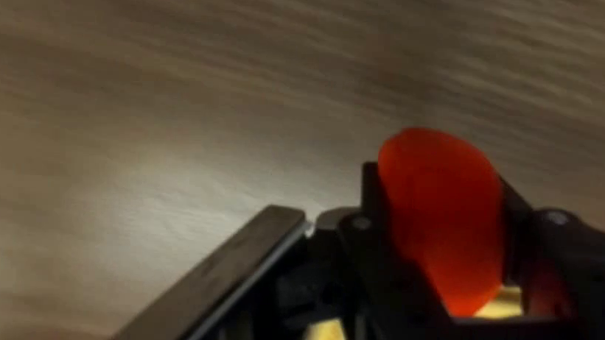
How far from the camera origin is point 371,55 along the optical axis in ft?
0.591

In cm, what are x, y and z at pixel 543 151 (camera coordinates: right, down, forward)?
(9.1, -0.7, 19.6)

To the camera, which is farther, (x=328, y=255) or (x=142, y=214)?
(x=142, y=214)

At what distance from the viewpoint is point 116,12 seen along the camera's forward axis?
0.592ft

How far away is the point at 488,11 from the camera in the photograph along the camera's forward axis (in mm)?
167

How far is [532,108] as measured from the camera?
186 mm

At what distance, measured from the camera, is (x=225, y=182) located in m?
0.218

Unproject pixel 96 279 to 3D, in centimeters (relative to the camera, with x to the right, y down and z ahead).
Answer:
(-9.2, 4.9, 25.7)

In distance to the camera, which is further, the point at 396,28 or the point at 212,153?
the point at 212,153

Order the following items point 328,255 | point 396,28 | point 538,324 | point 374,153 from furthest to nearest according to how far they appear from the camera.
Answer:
point 374,153 > point 396,28 > point 328,255 > point 538,324

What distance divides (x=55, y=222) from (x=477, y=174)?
0.179 metres

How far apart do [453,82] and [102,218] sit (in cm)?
15.3

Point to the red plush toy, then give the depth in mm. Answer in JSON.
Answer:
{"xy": [443, 215], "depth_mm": 136}

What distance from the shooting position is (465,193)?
0.138 meters

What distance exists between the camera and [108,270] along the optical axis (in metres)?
0.253

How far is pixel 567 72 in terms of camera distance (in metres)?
0.177

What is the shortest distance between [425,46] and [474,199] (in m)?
0.062
